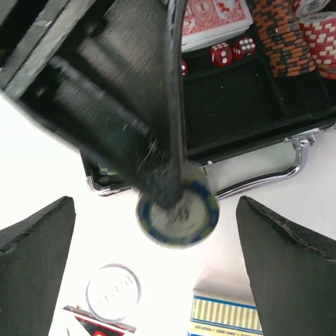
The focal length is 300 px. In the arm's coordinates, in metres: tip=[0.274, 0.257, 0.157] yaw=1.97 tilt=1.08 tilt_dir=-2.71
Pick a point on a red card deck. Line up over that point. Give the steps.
Red card deck: pixel (210, 17)
Going straight down, the gripper lands at: (156, 202)
Offset right in the image ≈ 0.046 m
Offset up in the image ≈ 0.194 m
Image right, in the arm's axes = (cos(yaw), sin(yaw)) = (cos(1.97), sin(1.97)) = (-0.389, 0.921)
Image up, in the arm's axes = (-sin(yaw), cos(yaw)) = (-0.921, -0.389)
Move = offset right × image right + offset up × image up = 0.046 × (-0.389, 0.921) + 0.194 × (-0.921, -0.389) = (-0.197, -0.033) m
New position = tip + move = (0.274, 0.257) + (-0.197, -0.033) = (0.077, 0.224) m
Distance to move = √((-0.197)² + (-0.033)²) = 0.200 m
Lined up to begin with (within 0.02 m)? 0.200 ≥ 0.02, so no
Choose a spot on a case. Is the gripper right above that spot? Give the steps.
Case: pixel (273, 105)
Going straight down, the gripper lands at: (156, 202)
Offset right in the image ≈ 0.108 m
Offset up in the image ≈ 0.106 m
Image right, in the arm's axes = (cos(yaw), sin(yaw)) = (cos(1.97), sin(1.97)) = (-0.389, 0.921)
Image up, in the arm's axes = (-sin(yaw), cos(yaw)) = (-0.921, -0.389)
Move = offset right × image right + offset up × image up = 0.108 × (-0.389, 0.921) + 0.106 × (-0.921, -0.389) = (-0.140, 0.058) m
New position = tip + move = (0.274, 0.257) + (-0.140, 0.058) = (0.134, 0.315) m
Distance to move = √((-0.140)² + 0.058²) = 0.152 m
Lined up (within 0.02 m)? 0.152 ≥ 0.02, so no
